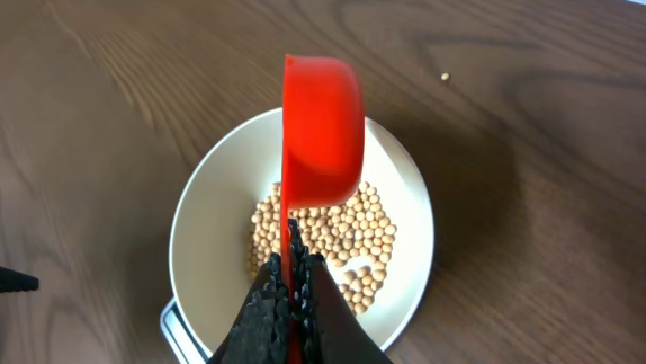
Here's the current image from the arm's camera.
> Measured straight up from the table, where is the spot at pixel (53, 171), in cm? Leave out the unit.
0.0
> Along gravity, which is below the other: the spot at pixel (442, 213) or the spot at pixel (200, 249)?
spot at pixel (442, 213)
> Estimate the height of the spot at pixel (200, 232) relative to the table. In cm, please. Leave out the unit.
8.5
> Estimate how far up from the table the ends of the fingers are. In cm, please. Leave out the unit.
21.0
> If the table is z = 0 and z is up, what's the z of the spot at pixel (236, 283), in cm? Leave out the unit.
5.4
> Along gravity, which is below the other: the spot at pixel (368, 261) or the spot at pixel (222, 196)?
spot at pixel (368, 261)
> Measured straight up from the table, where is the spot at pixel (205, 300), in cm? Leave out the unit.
8.4
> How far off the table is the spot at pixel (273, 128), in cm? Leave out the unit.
9.2
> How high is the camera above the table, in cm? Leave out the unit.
30.3
